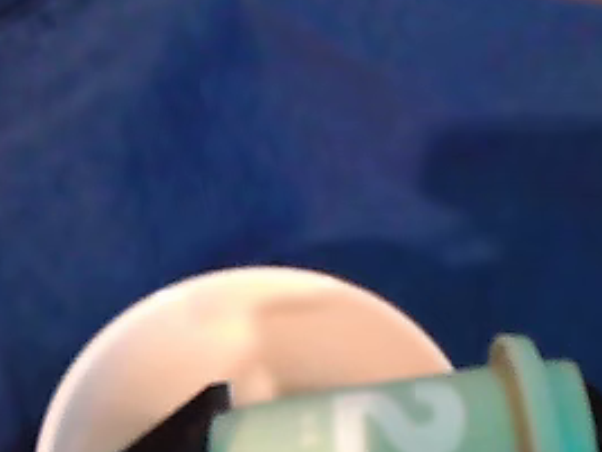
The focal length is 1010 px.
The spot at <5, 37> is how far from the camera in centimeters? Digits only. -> 30.3
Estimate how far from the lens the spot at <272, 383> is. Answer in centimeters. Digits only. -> 22.0
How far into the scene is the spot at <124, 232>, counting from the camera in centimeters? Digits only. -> 26.0
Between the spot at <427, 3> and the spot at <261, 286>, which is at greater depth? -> spot at <427, 3>
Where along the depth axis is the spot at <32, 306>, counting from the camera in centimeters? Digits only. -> 23.7
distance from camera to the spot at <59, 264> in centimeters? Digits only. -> 24.6
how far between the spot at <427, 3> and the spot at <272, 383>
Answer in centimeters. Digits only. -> 15.9
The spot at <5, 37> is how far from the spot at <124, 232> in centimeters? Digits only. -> 8.4
